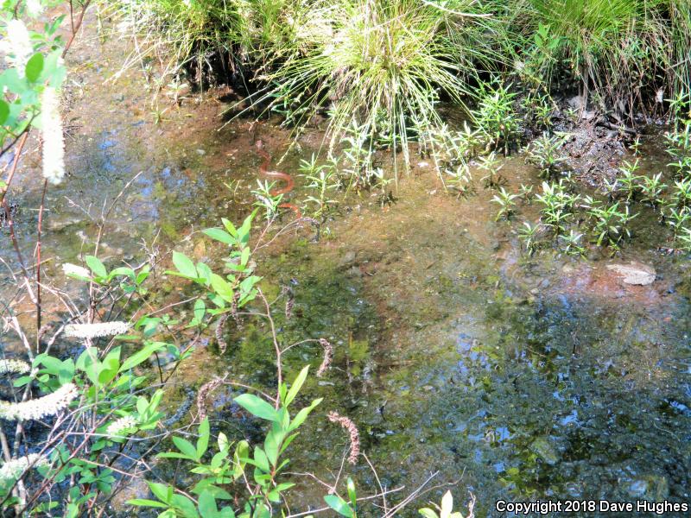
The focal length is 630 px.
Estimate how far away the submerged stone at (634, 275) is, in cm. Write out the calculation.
Opposite edges: (608, 270), (655, 272)
Actual size ≈ 22.5 cm
Size in the image = sqrt((655 - 608)^2 + (272 - 270)^2) = 47 px
Depth = focal length * actual size / size in the image = 630 * 22.5 / 47 = 301.6 cm
